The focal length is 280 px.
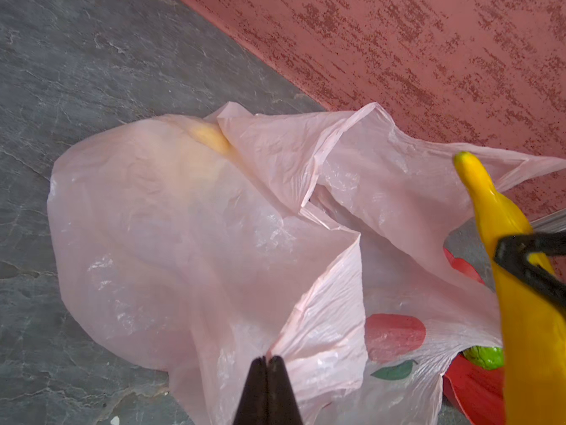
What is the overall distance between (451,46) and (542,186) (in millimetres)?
438

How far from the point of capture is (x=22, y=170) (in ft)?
0.790

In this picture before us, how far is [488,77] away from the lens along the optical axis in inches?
21.59

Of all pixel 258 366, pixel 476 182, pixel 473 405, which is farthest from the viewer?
pixel 473 405

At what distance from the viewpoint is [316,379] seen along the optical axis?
0.367 feet

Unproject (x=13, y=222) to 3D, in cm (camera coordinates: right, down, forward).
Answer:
(-22.3, 0.7, 22.1)

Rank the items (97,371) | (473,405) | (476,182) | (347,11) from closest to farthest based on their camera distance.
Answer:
1. (476,182)
2. (97,371)
3. (473,405)
4. (347,11)

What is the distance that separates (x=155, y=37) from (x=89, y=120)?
19.3 centimetres

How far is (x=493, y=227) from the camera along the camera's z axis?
18.0cm

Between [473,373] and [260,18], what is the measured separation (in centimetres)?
67.1

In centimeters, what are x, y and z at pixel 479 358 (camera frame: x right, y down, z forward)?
(29.7, 20.7, 45.2)

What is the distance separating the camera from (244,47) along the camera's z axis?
0.541 metres

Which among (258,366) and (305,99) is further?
(305,99)

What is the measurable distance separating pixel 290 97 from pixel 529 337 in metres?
0.487

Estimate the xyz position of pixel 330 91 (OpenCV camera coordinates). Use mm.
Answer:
(99, -240, 610)

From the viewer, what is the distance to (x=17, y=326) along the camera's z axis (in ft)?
0.645

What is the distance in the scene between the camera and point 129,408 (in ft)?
0.697

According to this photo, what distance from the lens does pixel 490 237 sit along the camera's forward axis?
181 millimetres

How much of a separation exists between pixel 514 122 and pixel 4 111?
81.8 centimetres

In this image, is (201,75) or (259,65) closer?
(201,75)

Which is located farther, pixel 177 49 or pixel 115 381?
pixel 177 49

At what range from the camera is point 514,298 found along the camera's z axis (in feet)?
0.552

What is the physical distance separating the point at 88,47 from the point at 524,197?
3.130 feet
